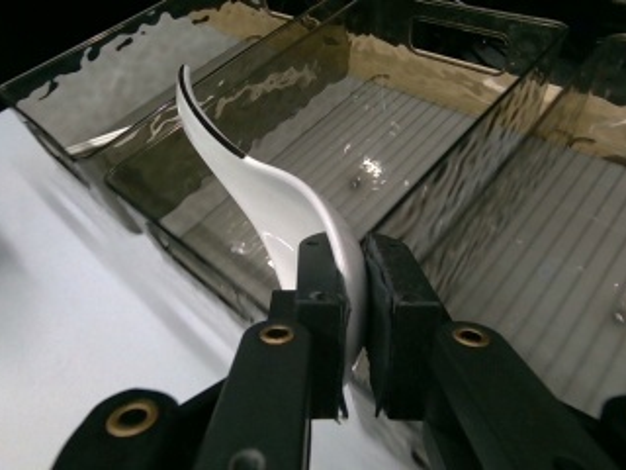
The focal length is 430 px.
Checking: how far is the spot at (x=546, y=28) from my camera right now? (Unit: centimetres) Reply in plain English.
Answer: The range from the camera to the spot at (x=546, y=28) is 26.9 centimetres.
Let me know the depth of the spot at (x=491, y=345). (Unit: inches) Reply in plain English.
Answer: The z-distance from the camera to the spot at (x=491, y=345) is 2.6 inches.
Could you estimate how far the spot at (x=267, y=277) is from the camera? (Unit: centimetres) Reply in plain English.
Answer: The depth of the spot at (x=267, y=277) is 27.1 centimetres.
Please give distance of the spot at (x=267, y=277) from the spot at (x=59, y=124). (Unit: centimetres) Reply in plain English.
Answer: The segment joining the spot at (x=267, y=277) and the spot at (x=59, y=124) has a length of 25.8 centimetres.
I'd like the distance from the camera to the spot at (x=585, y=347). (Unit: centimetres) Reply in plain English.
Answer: From the lens, the spot at (x=585, y=347) is about 21.3 centimetres away.
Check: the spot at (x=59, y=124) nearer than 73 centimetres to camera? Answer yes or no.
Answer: yes
